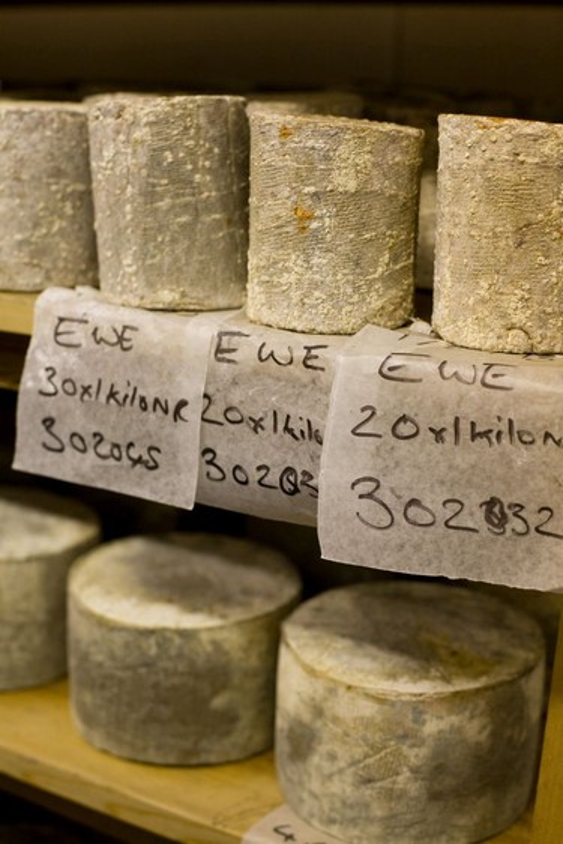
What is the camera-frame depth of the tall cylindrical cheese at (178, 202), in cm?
92.2
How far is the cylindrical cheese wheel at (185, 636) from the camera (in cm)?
109.9
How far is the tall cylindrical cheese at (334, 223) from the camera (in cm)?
85.1
